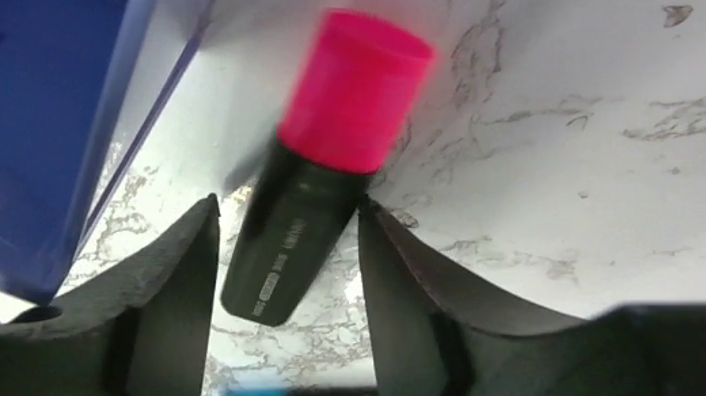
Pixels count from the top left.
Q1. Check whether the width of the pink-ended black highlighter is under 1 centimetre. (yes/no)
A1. no

